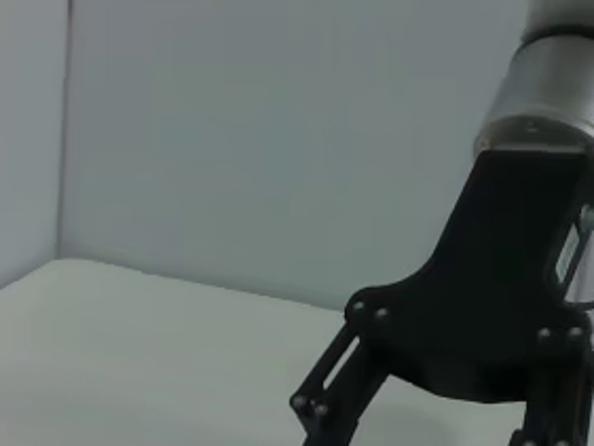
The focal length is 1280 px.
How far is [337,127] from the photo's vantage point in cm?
90.5

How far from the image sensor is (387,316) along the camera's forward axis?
439 mm

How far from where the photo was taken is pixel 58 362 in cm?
78.6

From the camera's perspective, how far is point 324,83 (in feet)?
2.95

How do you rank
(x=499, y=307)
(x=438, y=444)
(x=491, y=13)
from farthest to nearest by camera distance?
(x=491, y=13) > (x=438, y=444) > (x=499, y=307)

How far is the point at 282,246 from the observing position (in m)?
0.94

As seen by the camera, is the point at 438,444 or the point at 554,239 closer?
the point at 554,239

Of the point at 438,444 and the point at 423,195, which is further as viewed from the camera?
the point at 423,195

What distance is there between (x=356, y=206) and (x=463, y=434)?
0.21 meters

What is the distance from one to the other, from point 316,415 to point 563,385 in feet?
0.27

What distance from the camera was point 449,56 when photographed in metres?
0.87

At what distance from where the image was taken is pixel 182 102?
36.63 inches

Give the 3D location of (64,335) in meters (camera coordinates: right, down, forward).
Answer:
(-0.152, 0.073, 0.834)

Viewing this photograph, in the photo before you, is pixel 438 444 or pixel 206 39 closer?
pixel 438 444

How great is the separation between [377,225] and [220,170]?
121mm

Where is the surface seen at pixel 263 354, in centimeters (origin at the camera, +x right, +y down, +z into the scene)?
(-2.2, 8.7, 84.7)

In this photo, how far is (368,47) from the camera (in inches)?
34.84

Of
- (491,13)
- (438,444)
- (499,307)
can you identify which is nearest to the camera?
(499,307)

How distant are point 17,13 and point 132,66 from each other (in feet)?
0.34

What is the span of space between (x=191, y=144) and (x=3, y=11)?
17.0 centimetres

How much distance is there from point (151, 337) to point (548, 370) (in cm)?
47.1

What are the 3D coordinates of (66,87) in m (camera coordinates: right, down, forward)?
(-0.168, -0.099, 0.949)

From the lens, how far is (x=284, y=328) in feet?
2.94
